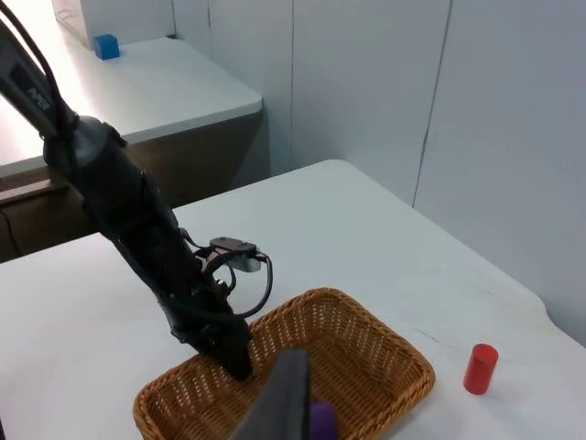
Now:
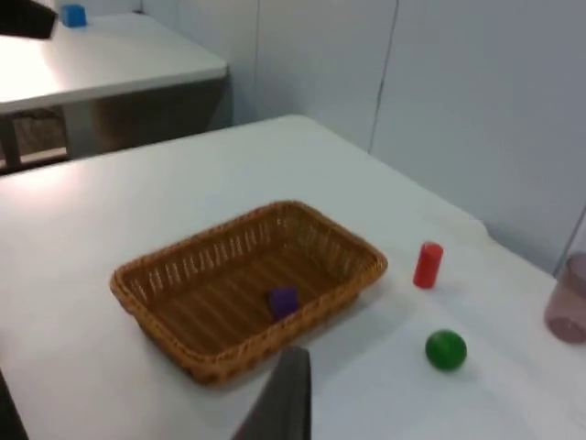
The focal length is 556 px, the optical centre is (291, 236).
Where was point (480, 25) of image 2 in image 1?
[539, 89]
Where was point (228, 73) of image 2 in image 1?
[263, 107]
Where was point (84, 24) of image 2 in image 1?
[117, 56]
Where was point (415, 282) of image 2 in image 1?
[466, 387]
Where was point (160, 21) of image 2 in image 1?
[194, 47]
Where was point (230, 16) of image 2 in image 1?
[264, 50]
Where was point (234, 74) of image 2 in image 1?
[270, 107]
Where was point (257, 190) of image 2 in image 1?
[293, 261]
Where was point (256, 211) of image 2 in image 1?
[290, 303]
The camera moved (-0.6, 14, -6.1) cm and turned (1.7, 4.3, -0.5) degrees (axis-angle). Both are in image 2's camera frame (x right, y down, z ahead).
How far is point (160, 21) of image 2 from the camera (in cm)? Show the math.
Same point in image 1: (194, 47)
Lens distortion: small
Corrected for the turn = (194, 47) rotated by (-1.7, -4.3, 0.5) degrees = (153, 61)
Shift in y = 61 − 21 = 40 px
Pixels from centre = 61 − 236 = -175 px
Depth = (focal length × move down − pixels from centre × move ahead) / shift = (556 × 14 − (-175) × (-6.1)) / 40 = (7784 − 1067.5) / 40 = 6716.5 / 40 = 167.9 cm
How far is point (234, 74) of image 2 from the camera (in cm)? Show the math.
Same point in image 1: (270, 107)
Lens distortion: small
Corrected for the turn = (270, 107) rotated by (-1.7, -4.3, 0.5) degrees = (229, 123)
Shift in y = 123 − 74 = 49 px
Pixels from centre = 123 − 236 = -113 px
Depth = (focal length × move down − pixels from centre × move ahead) / shift = (556 × 14 − (-113) × (-6.1)) / 49 = (7784 − 689.3) / 49 = 7094.7 / 49 = 144.8 cm
